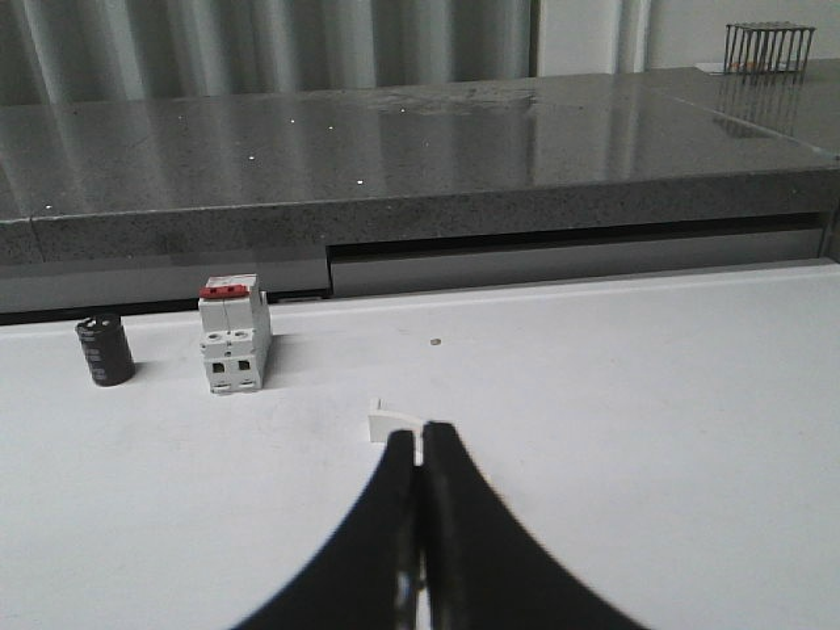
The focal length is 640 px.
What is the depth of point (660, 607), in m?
0.30
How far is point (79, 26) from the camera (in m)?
0.99
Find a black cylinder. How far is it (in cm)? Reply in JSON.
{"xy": [100, 334], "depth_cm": 46.2}
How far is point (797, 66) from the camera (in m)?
1.02
